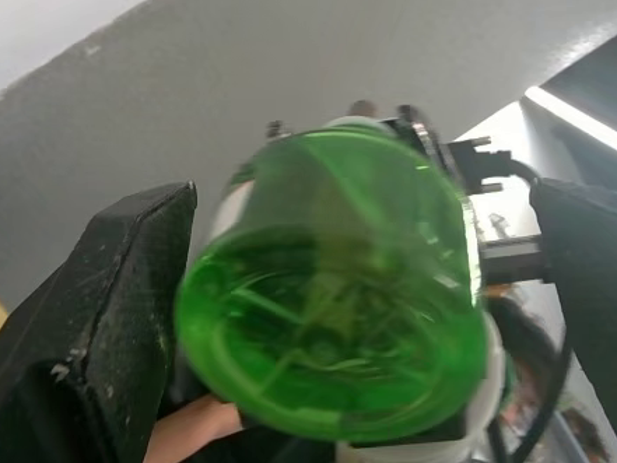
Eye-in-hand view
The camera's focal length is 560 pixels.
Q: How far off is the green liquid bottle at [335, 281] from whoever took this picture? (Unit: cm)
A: 7.2 centimetres
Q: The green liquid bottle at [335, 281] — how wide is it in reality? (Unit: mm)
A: 41 millimetres
